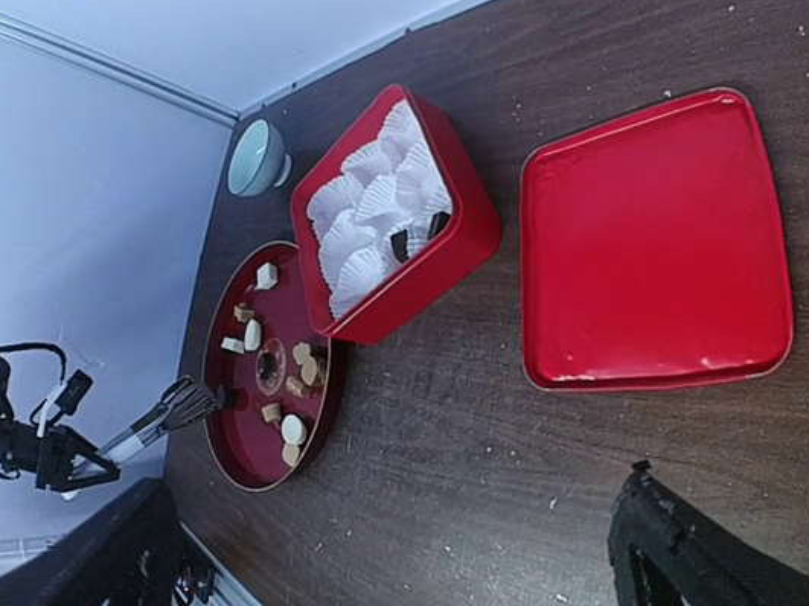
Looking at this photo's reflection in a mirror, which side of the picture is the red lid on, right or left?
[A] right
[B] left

[B] left

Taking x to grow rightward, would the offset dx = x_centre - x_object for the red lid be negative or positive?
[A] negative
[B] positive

[A] negative

